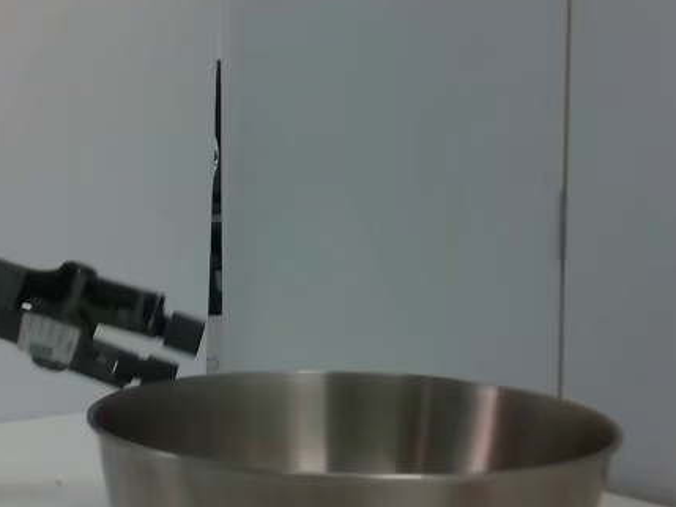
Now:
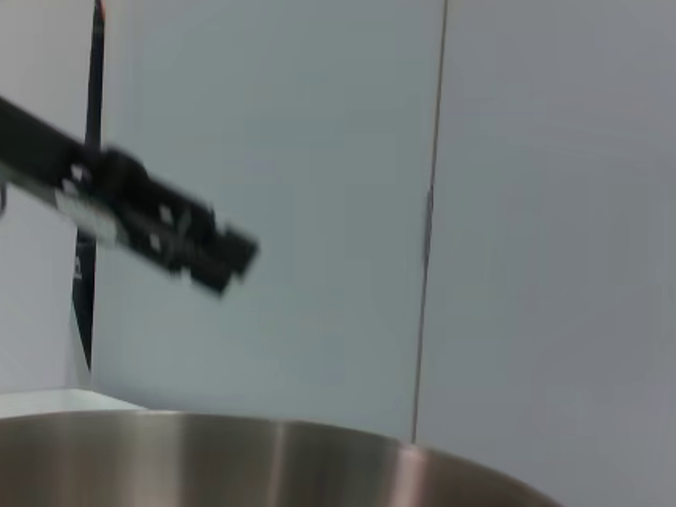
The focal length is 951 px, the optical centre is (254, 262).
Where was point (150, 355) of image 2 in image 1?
[286, 362]
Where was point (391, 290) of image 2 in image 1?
[528, 287]
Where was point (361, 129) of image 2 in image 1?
[488, 134]
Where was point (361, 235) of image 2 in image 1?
[494, 235]
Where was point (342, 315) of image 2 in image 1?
[479, 314]
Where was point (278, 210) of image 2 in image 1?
[407, 216]
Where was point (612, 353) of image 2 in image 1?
out of view
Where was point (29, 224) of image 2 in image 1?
[166, 244]
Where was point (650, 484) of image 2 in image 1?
out of view
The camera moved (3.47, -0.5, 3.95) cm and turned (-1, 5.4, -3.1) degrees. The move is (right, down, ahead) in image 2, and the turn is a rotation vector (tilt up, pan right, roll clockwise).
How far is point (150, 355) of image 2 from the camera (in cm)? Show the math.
Same point in image 1: (286, 362)
Lens distortion: small
With the camera's turn undone = (286, 362) rotated by (1, -5.4, 3.1) degrees = (191, 345)
Disparity in x = 191 - 150 = 41 px
Pixels from centre = 191 - 254 = -63 px
Depth = (focal length * move right - pixels from centre * move ahead) / disparity = (951 * 3.47 - (-63) * 3.95) / 41 = (3299.97 - (-248.85)) / 41 = 3548.82 / 41 = 86.6 cm
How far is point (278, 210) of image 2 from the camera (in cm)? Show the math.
Same point in image 1: (407, 216)
Lens distortion: small
With the camera's turn undone = (407, 216) rotated by (1, -5.4, 3.1) degrees = (319, 206)
Disparity in x = 319 - 278 = 41 px
Pixels from centre = 319 - 254 = 65 px
Depth = (focal length * move right - pixels from centre * move ahead) / disparity = (951 * 3.47 - 65 * 3.95) / 41 = (3299.97 - 256.75) / 41 = 3043.22 / 41 = 74.2 cm
